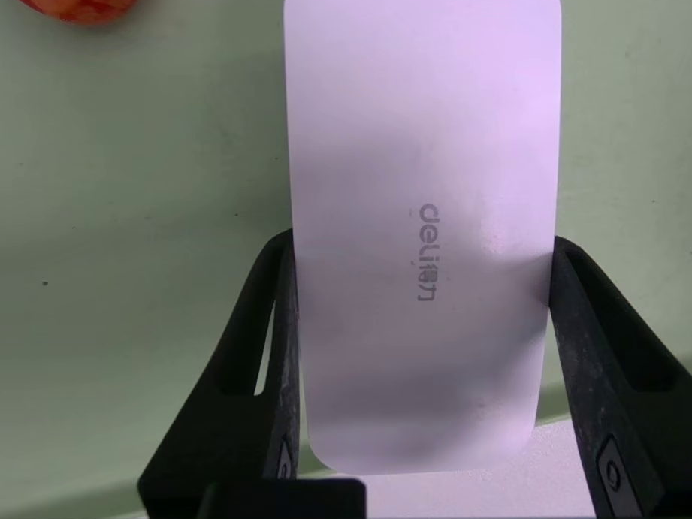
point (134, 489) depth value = 185 mm
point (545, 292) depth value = 121 mm
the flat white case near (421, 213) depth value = 115 mm
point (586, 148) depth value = 166 mm
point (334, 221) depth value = 117 mm
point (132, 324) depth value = 173 mm
